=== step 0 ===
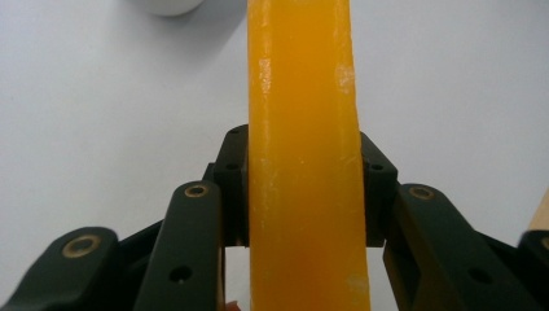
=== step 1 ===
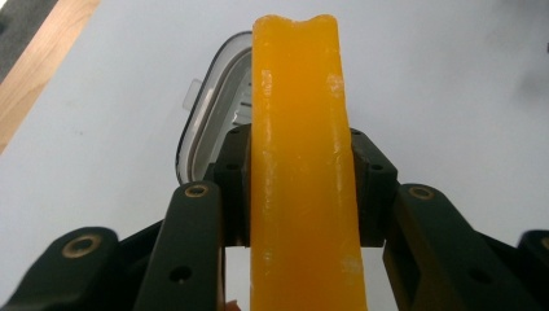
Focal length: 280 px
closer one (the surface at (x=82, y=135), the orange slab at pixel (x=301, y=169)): the orange slab at pixel (x=301, y=169)
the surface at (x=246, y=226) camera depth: 84mm
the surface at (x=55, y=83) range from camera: 255mm
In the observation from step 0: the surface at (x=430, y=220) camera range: 66mm
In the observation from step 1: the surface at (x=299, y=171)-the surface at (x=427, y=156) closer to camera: the surface at (x=299, y=171)
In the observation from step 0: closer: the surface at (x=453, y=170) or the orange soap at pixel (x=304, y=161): the orange soap at pixel (x=304, y=161)
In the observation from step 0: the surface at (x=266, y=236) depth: 76mm
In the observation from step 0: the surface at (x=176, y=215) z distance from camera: 67mm
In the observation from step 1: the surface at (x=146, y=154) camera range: 236mm
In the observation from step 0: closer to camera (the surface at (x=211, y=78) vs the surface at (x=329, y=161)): the surface at (x=329, y=161)
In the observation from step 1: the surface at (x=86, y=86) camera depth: 252mm
